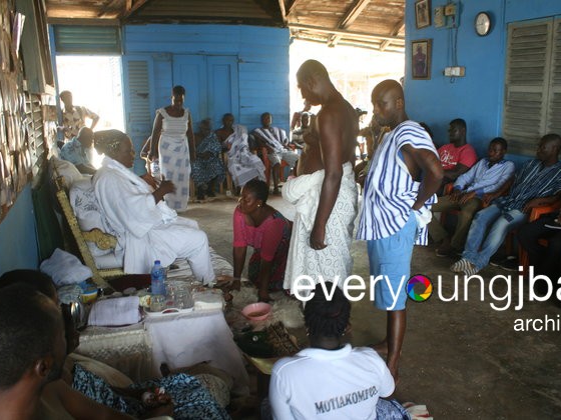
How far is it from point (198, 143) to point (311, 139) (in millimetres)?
5513

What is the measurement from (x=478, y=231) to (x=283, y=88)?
18.4 ft

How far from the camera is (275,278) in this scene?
160 inches

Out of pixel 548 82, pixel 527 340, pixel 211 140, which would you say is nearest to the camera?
pixel 527 340

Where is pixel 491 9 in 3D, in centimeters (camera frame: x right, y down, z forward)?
(217, -207, 536)

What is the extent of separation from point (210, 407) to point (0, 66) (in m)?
1.94

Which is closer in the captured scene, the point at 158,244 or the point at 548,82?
the point at 158,244

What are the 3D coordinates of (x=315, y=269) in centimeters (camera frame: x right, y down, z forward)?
(22, 38, 336)

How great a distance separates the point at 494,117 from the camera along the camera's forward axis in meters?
5.44

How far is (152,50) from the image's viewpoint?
8759 millimetres

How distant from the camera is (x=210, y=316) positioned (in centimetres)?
291

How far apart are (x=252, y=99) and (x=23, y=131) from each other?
247 inches

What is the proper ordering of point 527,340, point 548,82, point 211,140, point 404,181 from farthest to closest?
point 211,140
point 548,82
point 527,340
point 404,181

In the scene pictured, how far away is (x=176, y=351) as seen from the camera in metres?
2.88

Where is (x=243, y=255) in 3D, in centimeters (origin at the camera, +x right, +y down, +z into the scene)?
(-27, 34, 389)

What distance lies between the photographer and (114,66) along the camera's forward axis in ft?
30.3

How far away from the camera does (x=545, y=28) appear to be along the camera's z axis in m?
4.77

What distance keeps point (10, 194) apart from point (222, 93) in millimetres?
6909

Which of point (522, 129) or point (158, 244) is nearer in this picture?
point (158, 244)

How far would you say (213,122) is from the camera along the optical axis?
923 centimetres

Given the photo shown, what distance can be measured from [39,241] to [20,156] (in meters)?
0.76

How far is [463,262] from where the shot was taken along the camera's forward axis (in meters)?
4.68

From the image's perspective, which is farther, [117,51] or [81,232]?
[117,51]
